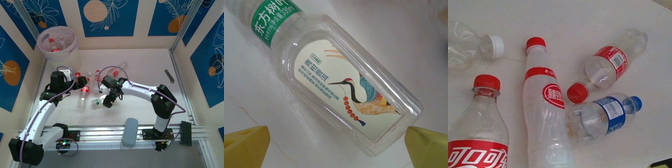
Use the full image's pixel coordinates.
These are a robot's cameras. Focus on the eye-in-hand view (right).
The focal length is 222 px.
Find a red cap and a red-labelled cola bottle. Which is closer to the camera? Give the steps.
Red cap: at (577, 92), depth ≈ 33.2 cm
Red-labelled cola bottle: at (474, 162), depth ≈ 20.8 cm
Depths: 20.8 < 33.2
Answer: red-labelled cola bottle
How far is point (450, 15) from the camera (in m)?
0.301
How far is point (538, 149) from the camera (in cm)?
26.4
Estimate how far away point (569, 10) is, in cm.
44.0
